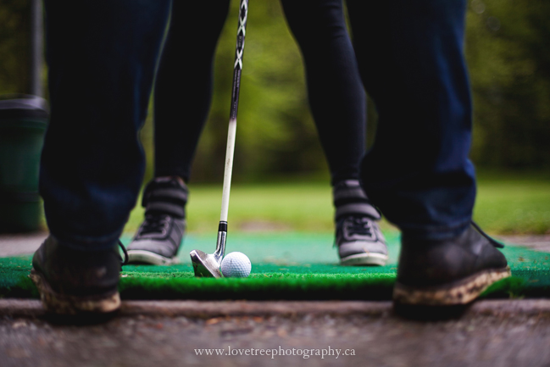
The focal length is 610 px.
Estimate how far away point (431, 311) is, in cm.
72.0
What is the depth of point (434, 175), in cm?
72.0
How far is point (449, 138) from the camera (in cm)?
72.0
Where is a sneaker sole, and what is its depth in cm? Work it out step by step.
Location: (449, 290)
Edge pixels: (394, 301), (511, 274)
Apparent size = √((511 − 394)² + (301 − 274)²) = 120 px
Actual size ≈ 14.3 cm
Depth = focal length × actual size ÷ apparent size = 610 × 14.3 ÷ 120 = 72.7 cm
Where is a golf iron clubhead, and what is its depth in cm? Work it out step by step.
Location: (210, 259)
Edge pixels: (199, 276), (226, 223)
Apparent size = √((226 − 199)² + (276 − 223)²) = 59 px
Actual size ≈ 9.0 cm
Depth = focal length × actual size ÷ apparent size = 610 × 9.0 ÷ 59 = 93.1 cm
